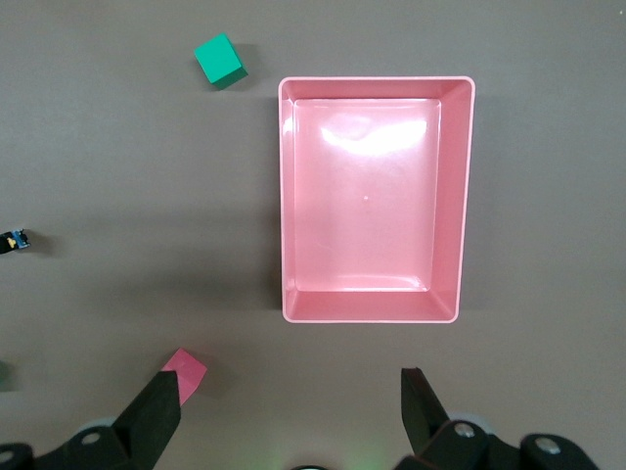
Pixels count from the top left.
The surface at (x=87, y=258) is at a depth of 24 inches.
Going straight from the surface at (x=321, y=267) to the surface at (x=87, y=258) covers 15 inches.
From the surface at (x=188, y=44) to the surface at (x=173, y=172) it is 7 inches.
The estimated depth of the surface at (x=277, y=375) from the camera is 26 inches.
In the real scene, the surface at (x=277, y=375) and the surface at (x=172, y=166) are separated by 15 inches, point to point.
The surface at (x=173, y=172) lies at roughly 23 inches from the camera.
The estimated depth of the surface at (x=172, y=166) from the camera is 23 inches.
